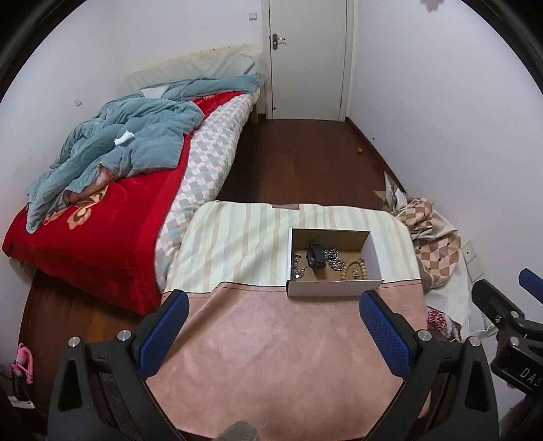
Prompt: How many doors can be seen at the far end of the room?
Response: There is one door at the far end of the room.

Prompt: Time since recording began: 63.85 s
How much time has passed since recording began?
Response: 63.85 s

Prompt: Work out how far the striped cloth at [238, 237] is from the camera's viewpoint. In millimetres, please. Digits only.
Response: 490

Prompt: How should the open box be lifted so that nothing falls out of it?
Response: Hold it by opposite sides and keep it level, since its top is open.

Prompt: Find the distance between the open white cardboard box at [332, 288] and the camera. In millimetres, please. Digits only.
Response: 361

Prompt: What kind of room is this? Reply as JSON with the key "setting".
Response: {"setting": "bedroom"}

